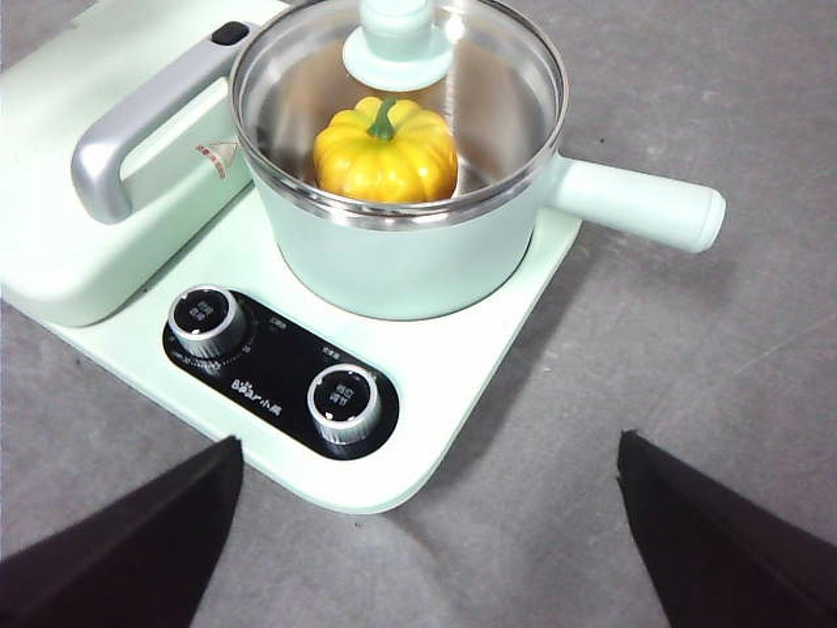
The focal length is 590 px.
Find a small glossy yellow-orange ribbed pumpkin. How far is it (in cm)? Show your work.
Position in the image: (386, 149)
Edges: (313, 144), (457, 155)
Size in the image = √((457 − 313)² + (155 − 144)²) = 144 px
Actual size ≈ 7.9 cm
Distance from the camera = focal length × actual size ÷ size in the image = 590 × 7.9 ÷ 144 = 32.4 cm
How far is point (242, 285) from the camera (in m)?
0.327
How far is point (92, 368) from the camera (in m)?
0.360
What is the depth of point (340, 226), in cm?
25.3
